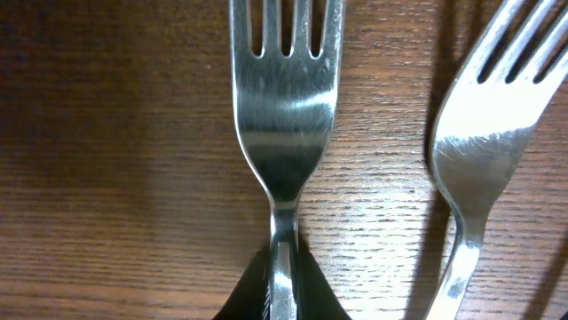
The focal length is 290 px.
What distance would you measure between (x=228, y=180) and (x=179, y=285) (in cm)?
4.7

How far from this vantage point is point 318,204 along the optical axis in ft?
0.290

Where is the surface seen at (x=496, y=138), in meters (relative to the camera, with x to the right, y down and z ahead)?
(0.056, -0.005, 0.074)

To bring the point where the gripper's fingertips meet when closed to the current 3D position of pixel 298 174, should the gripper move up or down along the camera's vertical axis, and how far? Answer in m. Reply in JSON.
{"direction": "up", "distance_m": 0.030}

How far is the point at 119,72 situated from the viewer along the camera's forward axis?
74mm

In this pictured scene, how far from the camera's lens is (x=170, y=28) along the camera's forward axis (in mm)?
70

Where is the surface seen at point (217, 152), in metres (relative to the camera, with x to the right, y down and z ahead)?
(-0.018, -0.002, 0.082)

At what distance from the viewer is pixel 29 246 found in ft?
0.316

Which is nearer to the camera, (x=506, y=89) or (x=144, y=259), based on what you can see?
(x=506, y=89)

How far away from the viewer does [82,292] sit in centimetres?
10.4

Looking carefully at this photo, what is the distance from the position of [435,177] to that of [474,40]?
0.036 m

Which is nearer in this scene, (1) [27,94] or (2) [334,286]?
(1) [27,94]

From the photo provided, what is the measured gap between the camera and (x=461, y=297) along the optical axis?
0.094 meters

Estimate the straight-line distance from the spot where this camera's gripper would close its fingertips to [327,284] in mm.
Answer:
28

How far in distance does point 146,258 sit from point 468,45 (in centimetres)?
11.4

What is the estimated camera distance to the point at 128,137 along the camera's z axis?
0.265 feet

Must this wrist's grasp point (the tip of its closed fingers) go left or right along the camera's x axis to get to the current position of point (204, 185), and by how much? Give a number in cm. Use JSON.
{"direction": "left", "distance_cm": 2.3}

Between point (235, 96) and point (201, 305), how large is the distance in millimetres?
79

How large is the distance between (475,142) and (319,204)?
0.148 ft

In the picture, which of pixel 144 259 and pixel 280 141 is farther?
pixel 144 259

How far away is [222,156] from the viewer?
0.271ft

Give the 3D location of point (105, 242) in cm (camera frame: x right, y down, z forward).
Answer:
(-5.9, 2.8, 9.5)

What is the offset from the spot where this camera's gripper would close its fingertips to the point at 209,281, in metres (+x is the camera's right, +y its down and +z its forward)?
(-0.025, 0.008, 0.006)

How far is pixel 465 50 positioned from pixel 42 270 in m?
0.149

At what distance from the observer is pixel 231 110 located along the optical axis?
0.078 meters
